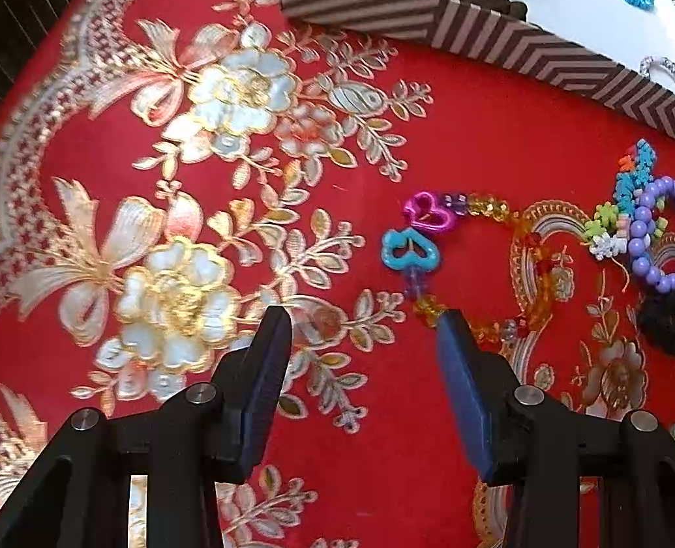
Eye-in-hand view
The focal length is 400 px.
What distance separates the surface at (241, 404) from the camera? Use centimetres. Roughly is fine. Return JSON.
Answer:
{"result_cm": 8}
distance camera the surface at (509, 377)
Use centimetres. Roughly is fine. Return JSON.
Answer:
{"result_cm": 9}
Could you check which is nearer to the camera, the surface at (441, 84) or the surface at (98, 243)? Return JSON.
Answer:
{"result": "surface at (98, 243)"}
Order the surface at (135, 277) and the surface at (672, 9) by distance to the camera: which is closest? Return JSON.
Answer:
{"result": "surface at (135, 277)"}
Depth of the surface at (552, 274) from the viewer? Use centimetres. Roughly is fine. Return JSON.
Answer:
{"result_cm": 16}
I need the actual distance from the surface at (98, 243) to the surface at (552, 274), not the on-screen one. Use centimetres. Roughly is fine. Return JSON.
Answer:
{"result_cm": 20}
